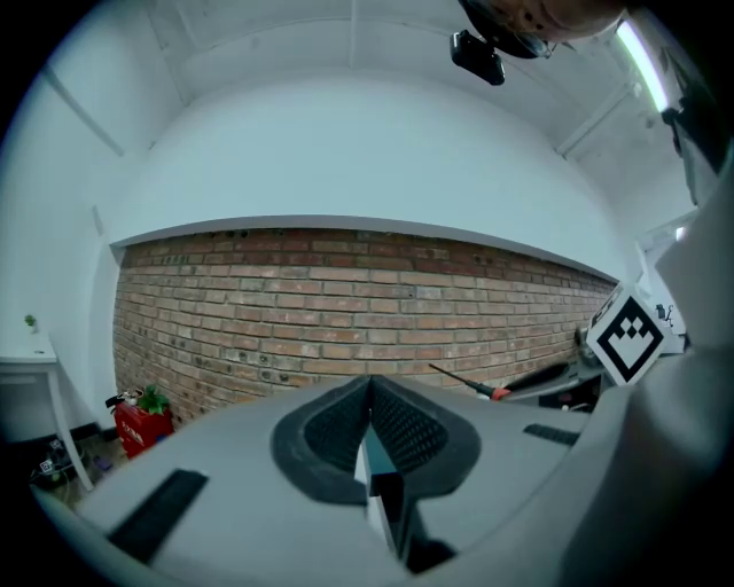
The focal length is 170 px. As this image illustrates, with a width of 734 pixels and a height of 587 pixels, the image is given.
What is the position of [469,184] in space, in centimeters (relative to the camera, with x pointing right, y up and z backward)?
(45.0, 48.0, -62.4)

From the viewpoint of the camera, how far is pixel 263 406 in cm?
6.4

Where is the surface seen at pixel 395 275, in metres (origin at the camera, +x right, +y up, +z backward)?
(0.108, 0.067, -0.667)

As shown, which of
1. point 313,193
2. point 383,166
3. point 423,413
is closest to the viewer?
point 423,413

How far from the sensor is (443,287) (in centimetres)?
67.6

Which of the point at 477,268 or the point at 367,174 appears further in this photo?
the point at 477,268

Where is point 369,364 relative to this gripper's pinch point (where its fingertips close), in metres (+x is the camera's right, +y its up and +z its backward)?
(0.001, -0.206, -0.493)

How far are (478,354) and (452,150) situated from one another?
96.5cm

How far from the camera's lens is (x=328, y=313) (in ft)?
2.046

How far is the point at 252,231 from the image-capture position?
0.654 m

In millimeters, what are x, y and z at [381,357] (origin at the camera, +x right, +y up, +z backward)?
(51, -236, -611)

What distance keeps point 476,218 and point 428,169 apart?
0.940 ft

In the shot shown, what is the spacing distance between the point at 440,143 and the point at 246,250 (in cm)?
104.0

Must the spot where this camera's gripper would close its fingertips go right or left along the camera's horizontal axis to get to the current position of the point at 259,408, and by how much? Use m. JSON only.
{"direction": "left", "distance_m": 0.056}

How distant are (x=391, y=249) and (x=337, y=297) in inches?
11.35

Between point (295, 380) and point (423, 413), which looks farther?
point (295, 380)

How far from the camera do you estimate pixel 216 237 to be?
636 millimetres

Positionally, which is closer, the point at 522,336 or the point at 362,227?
the point at 362,227

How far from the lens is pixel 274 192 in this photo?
53.8 cm

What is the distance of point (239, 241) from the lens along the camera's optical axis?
642mm

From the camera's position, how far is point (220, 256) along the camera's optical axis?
0.625 m

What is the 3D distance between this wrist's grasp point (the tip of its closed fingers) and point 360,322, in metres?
0.521

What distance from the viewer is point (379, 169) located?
58.9 cm

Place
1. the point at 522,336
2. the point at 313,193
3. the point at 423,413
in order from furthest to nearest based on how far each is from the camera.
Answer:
the point at 522,336 > the point at 313,193 > the point at 423,413

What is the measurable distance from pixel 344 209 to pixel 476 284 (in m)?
0.626

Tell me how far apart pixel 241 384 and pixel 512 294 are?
1.261 m

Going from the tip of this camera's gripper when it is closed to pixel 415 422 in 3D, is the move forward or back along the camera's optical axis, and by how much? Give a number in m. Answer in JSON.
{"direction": "back", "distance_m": 0.042}
